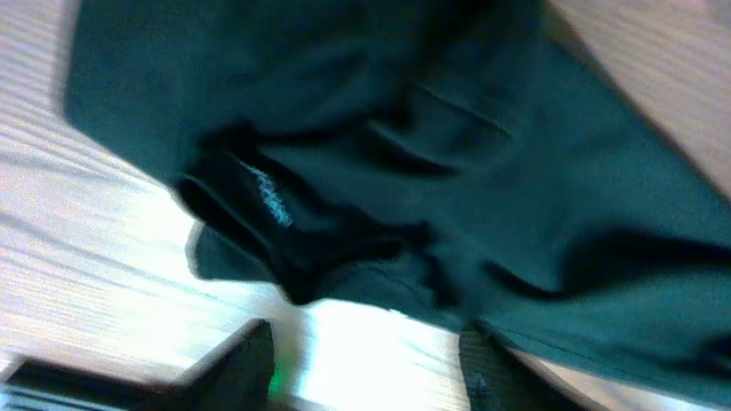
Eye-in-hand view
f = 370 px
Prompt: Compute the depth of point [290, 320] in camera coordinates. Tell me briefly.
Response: It's 10.6 inches away.

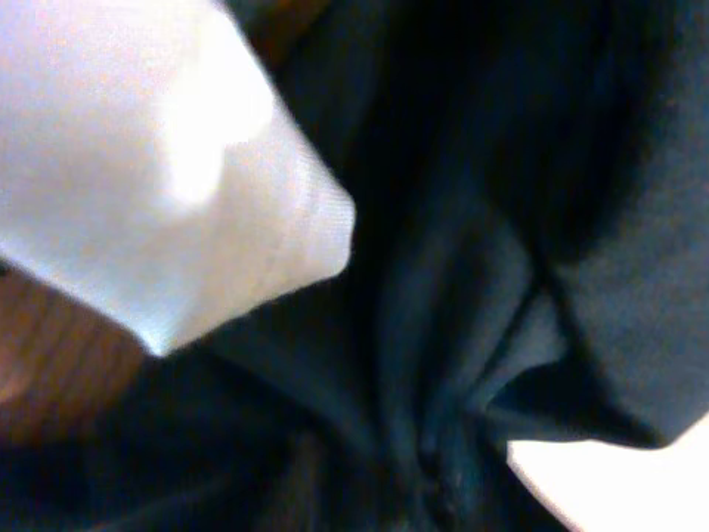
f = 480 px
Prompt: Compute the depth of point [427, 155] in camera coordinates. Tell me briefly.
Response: It's 3.7 inches away.

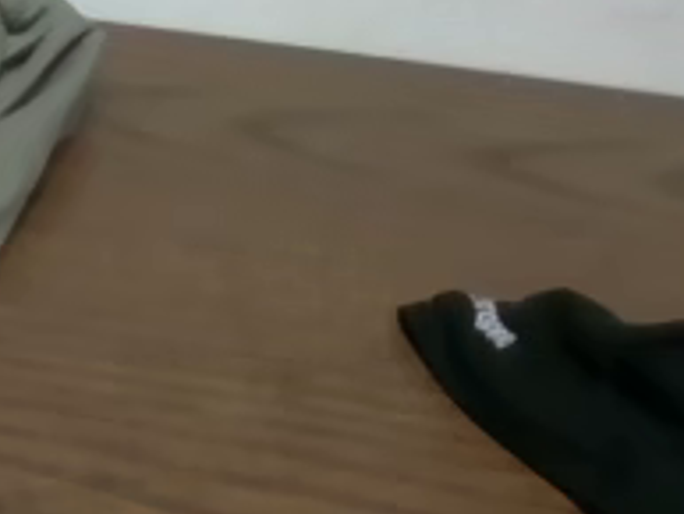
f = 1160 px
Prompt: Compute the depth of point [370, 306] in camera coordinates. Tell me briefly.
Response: It's 17.3 inches away.

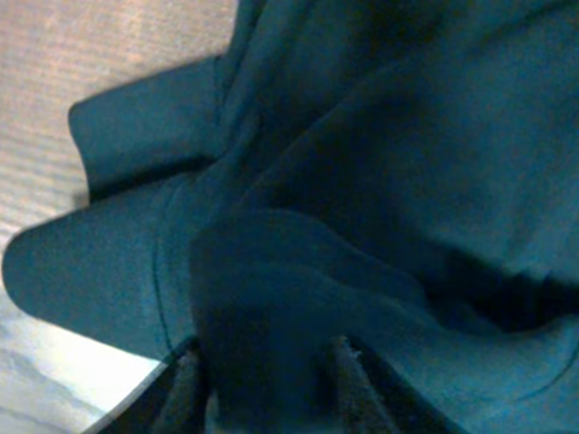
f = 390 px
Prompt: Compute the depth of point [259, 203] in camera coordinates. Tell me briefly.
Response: It's 5.7 inches away.

